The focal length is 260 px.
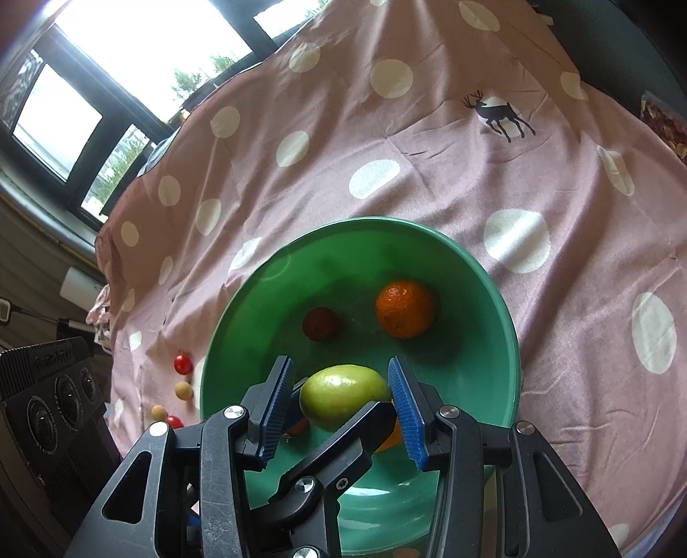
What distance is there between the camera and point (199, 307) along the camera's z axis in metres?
0.312

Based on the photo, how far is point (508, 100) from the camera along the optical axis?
228 mm

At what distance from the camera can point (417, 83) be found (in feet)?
0.913

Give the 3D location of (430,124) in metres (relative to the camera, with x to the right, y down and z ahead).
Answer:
(0.118, -0.230, 0.289)

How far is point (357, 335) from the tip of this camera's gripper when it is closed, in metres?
0.089

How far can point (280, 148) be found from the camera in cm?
38.7

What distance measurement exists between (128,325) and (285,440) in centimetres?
60.1

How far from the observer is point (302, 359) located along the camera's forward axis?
8.99 inches

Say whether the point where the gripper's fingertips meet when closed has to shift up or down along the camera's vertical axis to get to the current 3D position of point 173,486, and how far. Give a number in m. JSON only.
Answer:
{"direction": "down", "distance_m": 0.017}

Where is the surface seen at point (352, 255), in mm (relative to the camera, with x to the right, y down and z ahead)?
(7, -30, 199)

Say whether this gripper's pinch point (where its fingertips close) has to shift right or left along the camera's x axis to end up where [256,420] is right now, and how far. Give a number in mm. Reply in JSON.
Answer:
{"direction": "left", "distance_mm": 28}

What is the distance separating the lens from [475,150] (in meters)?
0.243

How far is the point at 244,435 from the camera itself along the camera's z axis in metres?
0.071

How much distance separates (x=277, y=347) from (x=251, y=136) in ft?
1.284

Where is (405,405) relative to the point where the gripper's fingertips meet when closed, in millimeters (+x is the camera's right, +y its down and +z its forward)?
(21, 3, -42)

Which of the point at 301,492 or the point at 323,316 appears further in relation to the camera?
the point at 323,316

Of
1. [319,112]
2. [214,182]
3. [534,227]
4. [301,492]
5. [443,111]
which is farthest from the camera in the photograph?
[214,182]

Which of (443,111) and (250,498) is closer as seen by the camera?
(250,498)

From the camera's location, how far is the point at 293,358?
231 mm

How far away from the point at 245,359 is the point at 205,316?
0.141 m

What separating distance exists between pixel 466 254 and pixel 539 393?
111 millimetres

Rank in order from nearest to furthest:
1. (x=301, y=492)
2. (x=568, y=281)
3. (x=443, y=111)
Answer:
(x=301, y=492), (x=568, y=281), (x=443, y=111)

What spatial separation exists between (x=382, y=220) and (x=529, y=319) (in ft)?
0.401

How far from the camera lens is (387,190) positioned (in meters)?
0.264

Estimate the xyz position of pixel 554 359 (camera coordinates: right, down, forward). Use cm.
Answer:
(14.6, 4.5, 13.5)

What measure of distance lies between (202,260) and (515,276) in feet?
1.377

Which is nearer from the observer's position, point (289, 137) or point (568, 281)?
point (568, 281)
